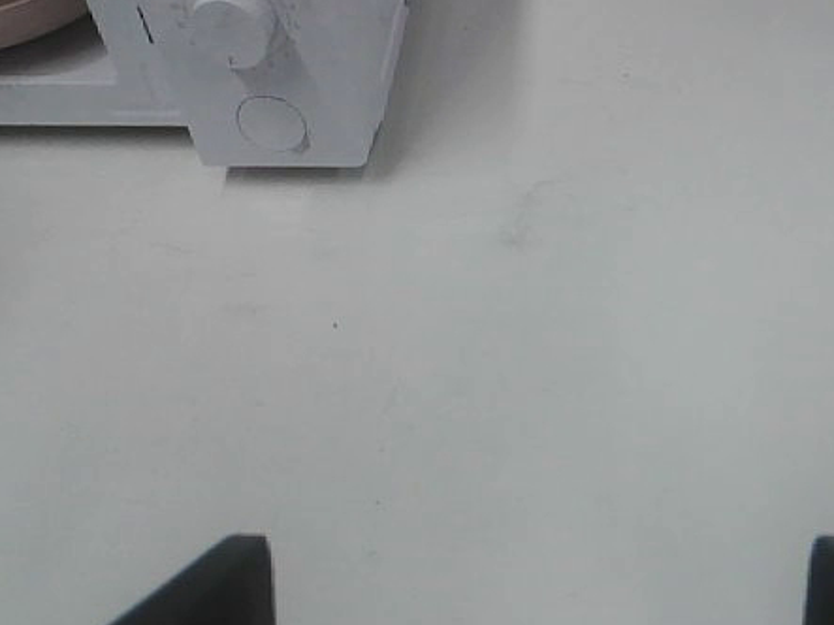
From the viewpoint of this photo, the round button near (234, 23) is 0.433 m away.
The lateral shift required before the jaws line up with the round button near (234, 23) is 0.134 m left.
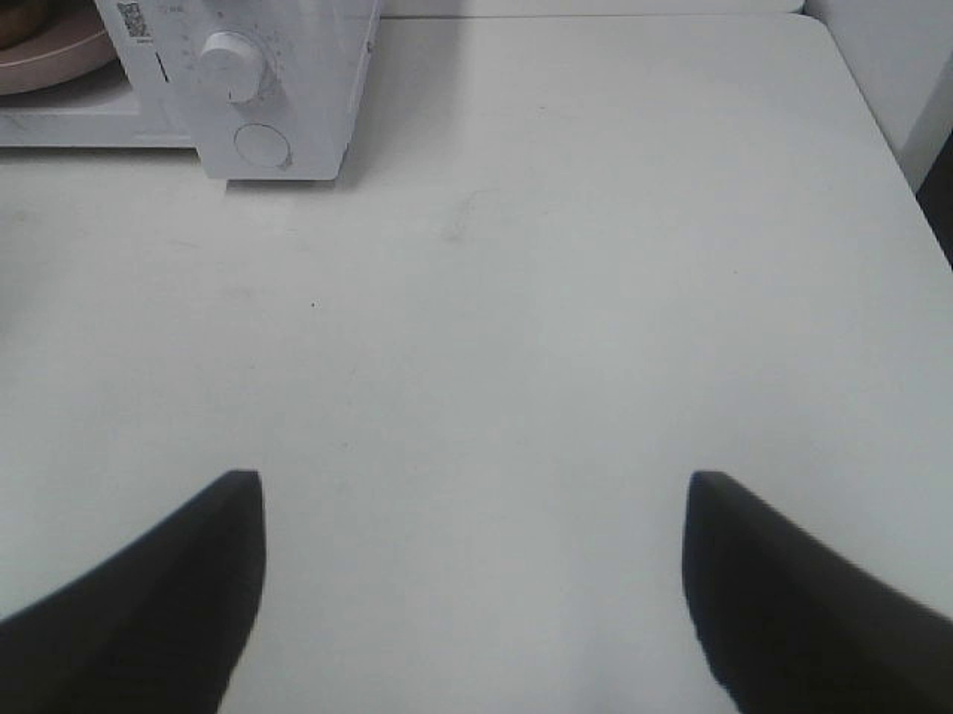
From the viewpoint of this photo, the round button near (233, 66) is 0.433 m away.
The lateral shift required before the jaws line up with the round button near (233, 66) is 0.134 m left.
